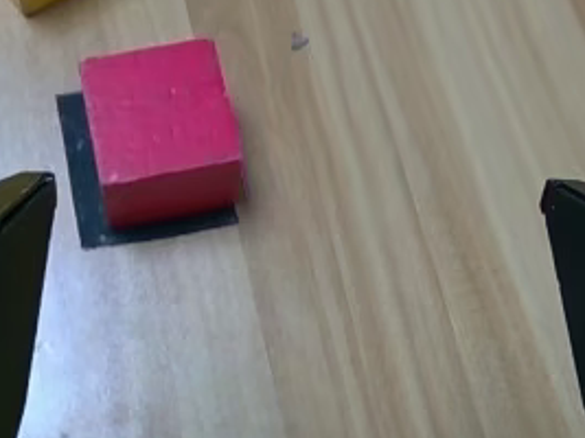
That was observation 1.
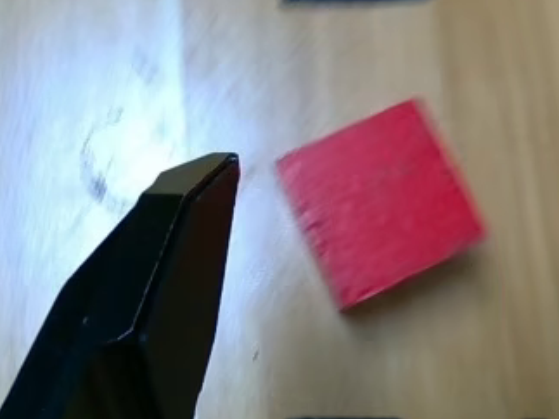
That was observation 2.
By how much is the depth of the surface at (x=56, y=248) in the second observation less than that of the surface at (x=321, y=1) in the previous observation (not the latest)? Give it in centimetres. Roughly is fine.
10 cm
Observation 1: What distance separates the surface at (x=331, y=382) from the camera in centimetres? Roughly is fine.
26 cm
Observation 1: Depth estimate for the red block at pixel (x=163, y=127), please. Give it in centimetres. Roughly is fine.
24 cm
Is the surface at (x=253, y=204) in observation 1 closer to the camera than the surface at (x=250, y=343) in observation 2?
no
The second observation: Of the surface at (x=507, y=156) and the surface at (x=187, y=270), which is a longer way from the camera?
the surface at (x=507, y=156)
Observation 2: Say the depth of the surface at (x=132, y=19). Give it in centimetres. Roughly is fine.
22 cm
